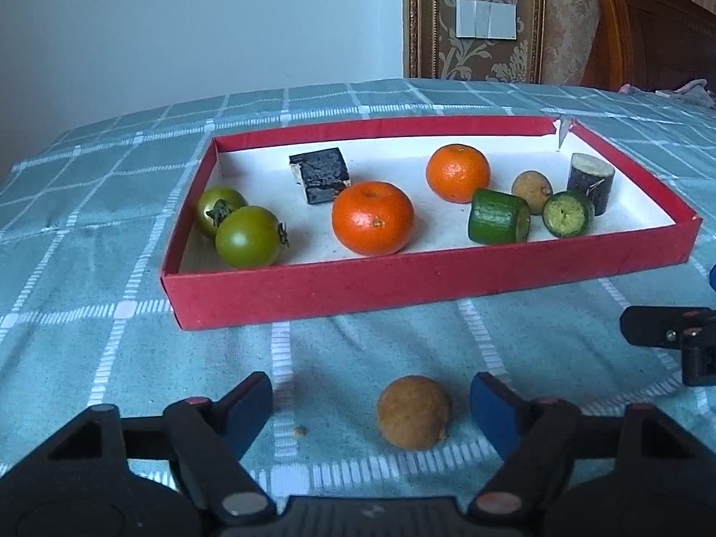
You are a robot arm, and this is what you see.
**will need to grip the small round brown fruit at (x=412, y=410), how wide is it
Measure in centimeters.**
2.5

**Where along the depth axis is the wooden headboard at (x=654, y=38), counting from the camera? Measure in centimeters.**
101.1

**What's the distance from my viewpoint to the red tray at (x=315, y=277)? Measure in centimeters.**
18.4

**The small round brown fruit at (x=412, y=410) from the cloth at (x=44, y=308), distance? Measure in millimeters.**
225

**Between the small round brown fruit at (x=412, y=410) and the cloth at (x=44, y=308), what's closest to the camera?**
small round brown fruit

